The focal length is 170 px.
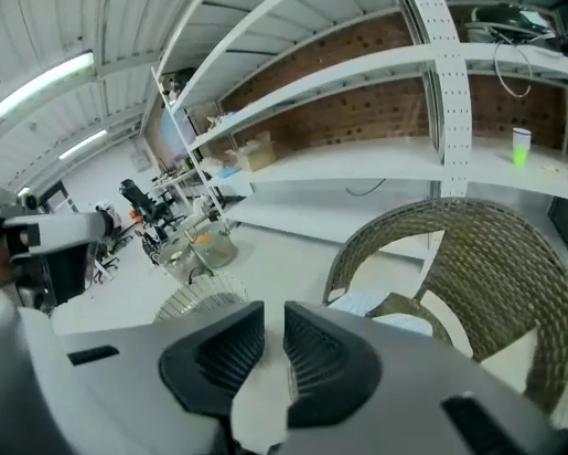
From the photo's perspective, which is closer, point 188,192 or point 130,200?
point 130,200

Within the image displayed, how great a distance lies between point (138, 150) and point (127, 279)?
4.654 meters

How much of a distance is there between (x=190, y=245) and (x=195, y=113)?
2.027 meters

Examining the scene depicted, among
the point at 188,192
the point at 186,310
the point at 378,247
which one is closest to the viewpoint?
the point at 378,247

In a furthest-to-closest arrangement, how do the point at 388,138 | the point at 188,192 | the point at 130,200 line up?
the point at 188,192
the point at 130,200
the point at 388,138

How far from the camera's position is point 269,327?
0.837m

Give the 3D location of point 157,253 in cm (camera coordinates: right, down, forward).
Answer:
(-150.1, 32.4, 166.2)

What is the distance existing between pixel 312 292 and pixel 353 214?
1.953 ft

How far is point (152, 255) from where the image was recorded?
1640 millimetres

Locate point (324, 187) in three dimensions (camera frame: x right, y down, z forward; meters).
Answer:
(0.401, -0.390, 1.582)

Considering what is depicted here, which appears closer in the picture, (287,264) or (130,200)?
(287,264)

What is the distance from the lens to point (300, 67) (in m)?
0.997

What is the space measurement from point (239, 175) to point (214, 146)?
1.315 m

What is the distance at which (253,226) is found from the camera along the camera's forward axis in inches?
71.46

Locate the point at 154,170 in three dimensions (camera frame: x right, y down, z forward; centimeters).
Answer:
(-429.2, -188.4, 446.6)

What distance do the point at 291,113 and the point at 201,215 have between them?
1.671 meters

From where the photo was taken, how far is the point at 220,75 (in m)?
0.950

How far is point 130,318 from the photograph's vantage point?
111.2 cm

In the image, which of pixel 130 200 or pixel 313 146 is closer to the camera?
pixel 313 146

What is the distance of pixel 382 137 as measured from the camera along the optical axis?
1.037 metres

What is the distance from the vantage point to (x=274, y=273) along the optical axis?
1163mm

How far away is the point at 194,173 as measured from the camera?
2560 mm

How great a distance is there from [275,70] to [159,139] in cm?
398.7
